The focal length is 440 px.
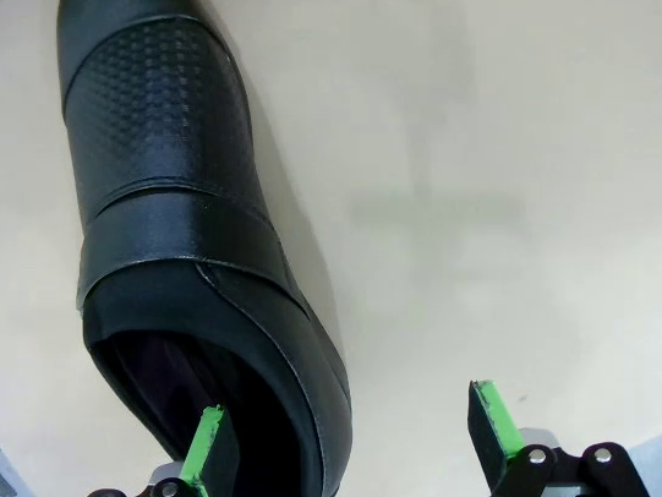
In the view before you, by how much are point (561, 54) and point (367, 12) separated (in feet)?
0.308

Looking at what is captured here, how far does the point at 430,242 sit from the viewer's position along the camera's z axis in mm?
209

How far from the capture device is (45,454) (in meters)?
0.277

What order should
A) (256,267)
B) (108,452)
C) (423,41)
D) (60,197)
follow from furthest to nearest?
1. (108,452)
2. (60,197)
3. (423,41)
4. (256,267)

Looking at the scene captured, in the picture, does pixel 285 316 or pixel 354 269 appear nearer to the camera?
pixel 285 316

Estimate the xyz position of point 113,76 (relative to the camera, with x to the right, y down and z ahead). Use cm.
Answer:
(-8.1, -6.4, 14.4)

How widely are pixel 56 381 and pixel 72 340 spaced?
0.138 feet

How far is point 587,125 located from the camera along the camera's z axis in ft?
0.613

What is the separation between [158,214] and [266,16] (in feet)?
0.376

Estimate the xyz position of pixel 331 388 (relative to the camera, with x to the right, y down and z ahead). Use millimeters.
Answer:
(0, 53, 162)

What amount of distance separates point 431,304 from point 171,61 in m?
0.162

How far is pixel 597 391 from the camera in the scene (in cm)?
22.9

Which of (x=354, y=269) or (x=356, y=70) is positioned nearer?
(x=356, y=70)

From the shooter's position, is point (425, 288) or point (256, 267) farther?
point (425, 288)

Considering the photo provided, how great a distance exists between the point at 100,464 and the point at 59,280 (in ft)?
0.480

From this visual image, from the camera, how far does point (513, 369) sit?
22.7 cm

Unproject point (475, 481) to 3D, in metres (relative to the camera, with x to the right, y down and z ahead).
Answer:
(0.093, 0.153, 0.253)

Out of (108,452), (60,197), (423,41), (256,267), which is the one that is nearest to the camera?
(256,267)

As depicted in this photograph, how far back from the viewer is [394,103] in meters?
0.192

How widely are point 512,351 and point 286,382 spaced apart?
0.475 ft

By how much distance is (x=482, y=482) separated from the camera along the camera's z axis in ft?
0.832

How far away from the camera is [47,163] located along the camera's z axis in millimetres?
210

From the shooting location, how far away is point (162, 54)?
0.143 m
